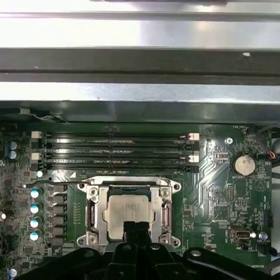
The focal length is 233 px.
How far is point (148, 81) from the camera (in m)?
0.083
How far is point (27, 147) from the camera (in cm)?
23.1
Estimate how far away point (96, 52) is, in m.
0.082
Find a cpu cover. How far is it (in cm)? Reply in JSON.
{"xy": [93, 213], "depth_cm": 22.4}
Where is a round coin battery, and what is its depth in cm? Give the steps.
Location: (242, 165)
Endpoints: (232, 159), (255, 170)
Size in the image = sqrt((255 - 232)^2 + (170 - 159)^2) = 25 px
True size ≈ 2.4 cm
Distance from the camera = focal length * true size / size in the image = 233 * 2.4 / 25 = 22.4 cm
